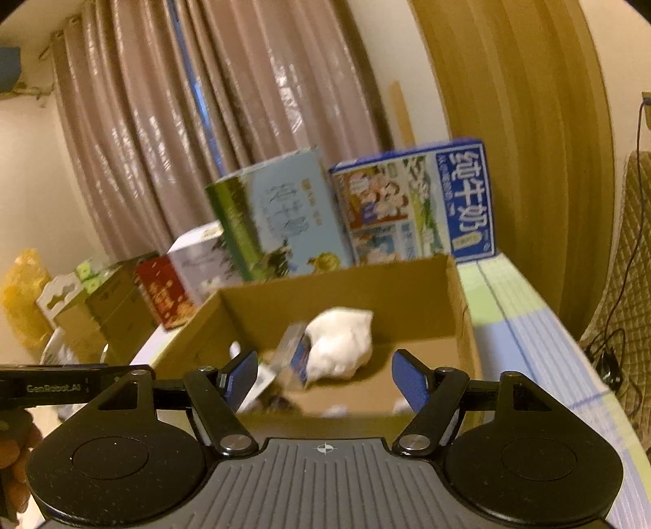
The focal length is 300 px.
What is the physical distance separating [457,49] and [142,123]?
1534 millimetres

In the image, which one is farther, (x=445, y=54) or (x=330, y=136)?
(x=330, y=136)

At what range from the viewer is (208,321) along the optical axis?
0.414 metres

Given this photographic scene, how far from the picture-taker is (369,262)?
0.587m

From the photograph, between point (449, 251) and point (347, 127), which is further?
point (347, 127)

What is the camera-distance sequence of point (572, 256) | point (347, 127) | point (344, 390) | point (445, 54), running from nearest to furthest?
1. point (344, 390)
2. point (445, 54)
3. point (572, 256)
4. point (347, 127)

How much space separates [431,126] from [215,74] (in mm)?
1117

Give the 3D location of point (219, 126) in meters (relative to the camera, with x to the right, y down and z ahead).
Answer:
(-0.503, -0.736, 1.255)

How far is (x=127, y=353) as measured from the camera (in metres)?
1.098

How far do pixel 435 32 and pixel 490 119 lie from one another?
215mm

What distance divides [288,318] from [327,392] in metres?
0.121

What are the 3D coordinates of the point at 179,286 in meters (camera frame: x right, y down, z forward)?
(-0.318, 0.013, 0.612)

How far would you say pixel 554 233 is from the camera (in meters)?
0.599

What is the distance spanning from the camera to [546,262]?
2.090 ft

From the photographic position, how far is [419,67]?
1.756 feet

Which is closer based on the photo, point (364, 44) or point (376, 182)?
point (376, 182)

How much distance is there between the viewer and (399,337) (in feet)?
1.354

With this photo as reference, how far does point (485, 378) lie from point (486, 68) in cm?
58.8

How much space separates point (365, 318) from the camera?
0.378 m

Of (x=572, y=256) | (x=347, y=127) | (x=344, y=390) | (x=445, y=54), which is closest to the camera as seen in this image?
(x=344, y=390)

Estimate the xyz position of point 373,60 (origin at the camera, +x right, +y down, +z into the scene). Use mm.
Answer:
(203, -925, 1019)

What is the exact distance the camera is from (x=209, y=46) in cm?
107.5

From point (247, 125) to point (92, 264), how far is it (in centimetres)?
101.5
